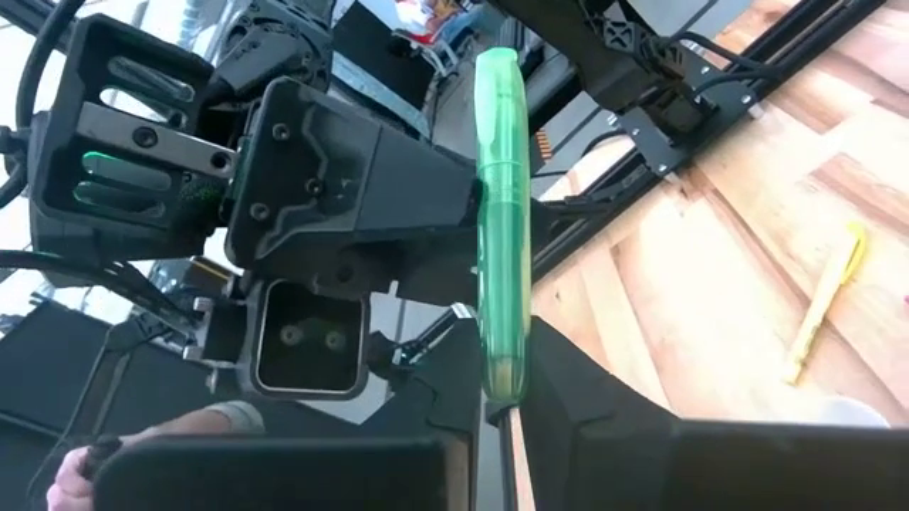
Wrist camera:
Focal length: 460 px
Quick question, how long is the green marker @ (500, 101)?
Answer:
0.080 meters
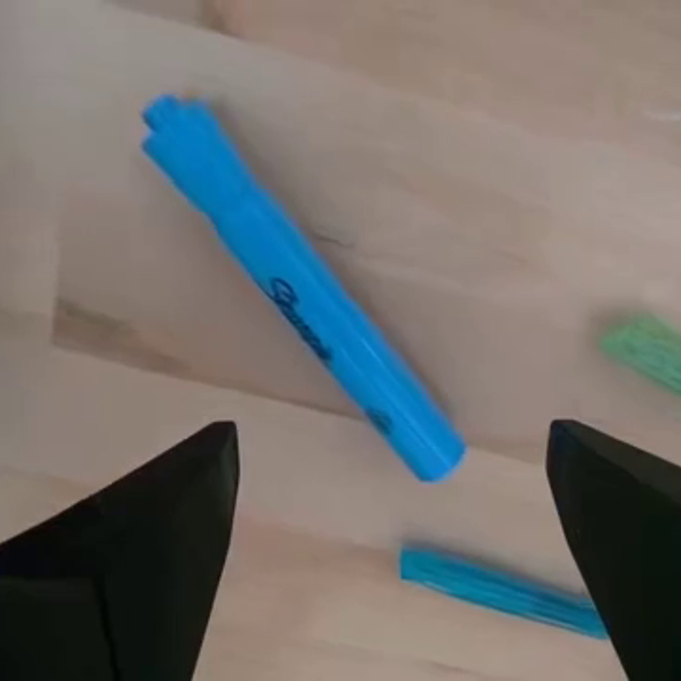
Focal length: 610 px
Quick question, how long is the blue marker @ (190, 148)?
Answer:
0.121 meters
